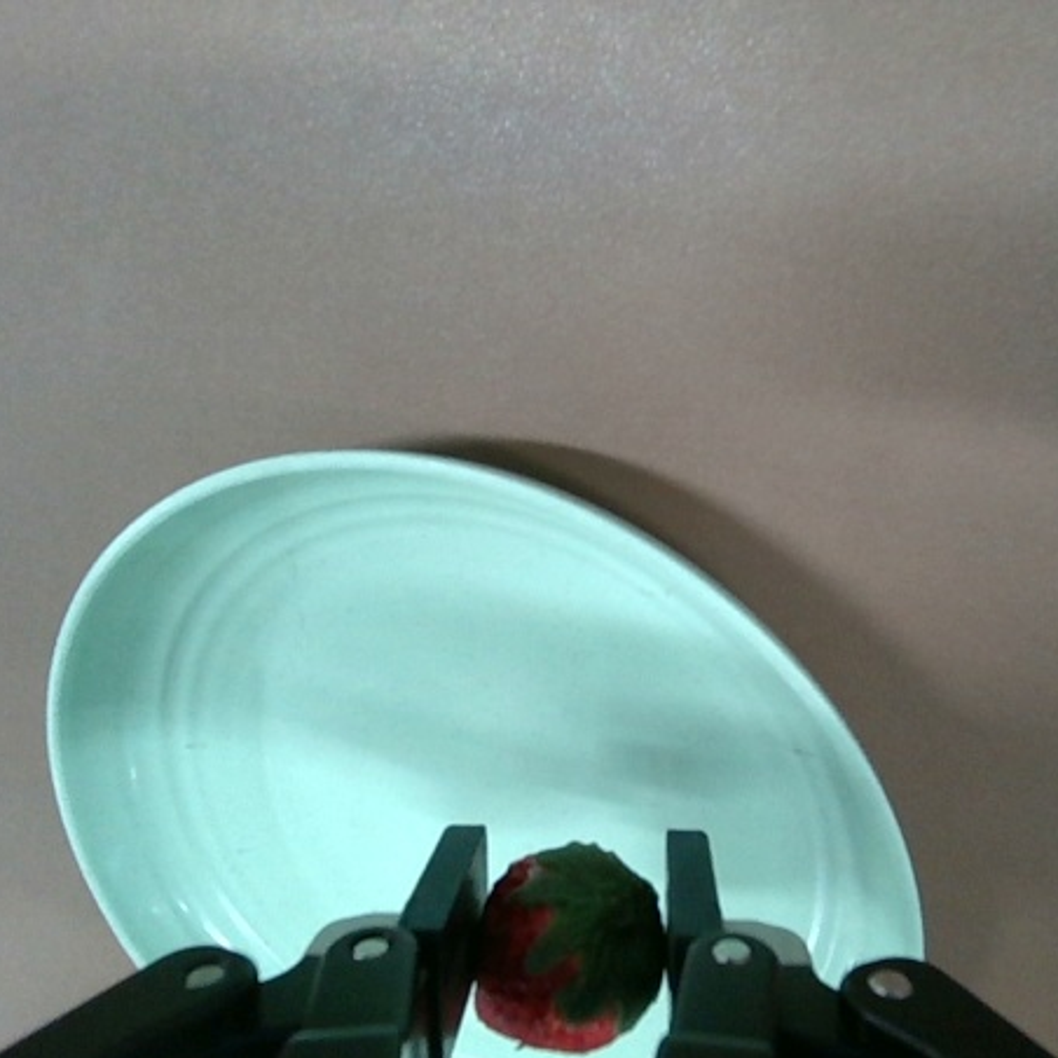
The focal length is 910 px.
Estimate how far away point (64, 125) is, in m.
0.176
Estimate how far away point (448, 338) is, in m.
0.172
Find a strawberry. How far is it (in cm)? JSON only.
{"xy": [565, 949], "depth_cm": 13.4}
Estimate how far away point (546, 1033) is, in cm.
13.5
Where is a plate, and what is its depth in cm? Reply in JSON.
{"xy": [298, 705], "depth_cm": 21.4}
